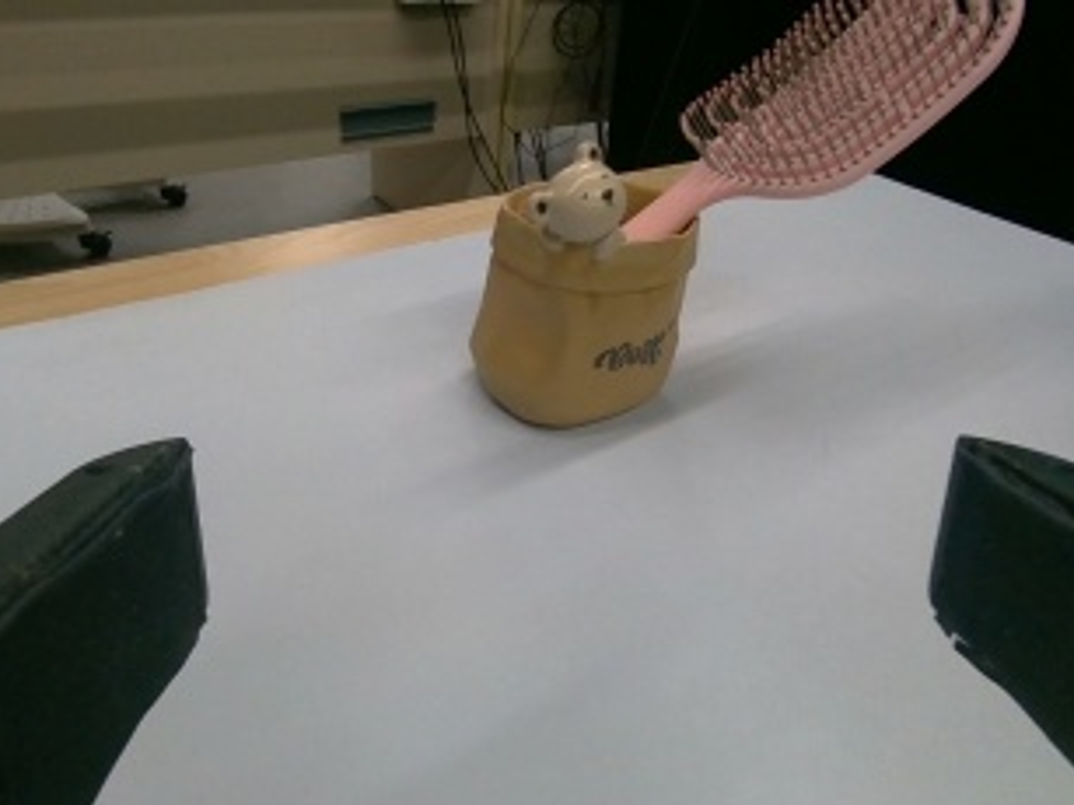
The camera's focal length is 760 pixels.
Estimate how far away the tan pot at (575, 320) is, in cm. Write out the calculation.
Physical span ≈ 7.7 cm
Opposite edges: (484, 293), (675, 335)
Span in the image = √((675 − 484)² + (335 − 293)²) = 196 px
Distance from the camera = focal length × physical span / span in the image = 760 × 7.7 / 196 = 29.9 cm
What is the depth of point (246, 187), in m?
2.20
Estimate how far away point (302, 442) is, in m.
0.29
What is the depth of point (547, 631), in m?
0.22
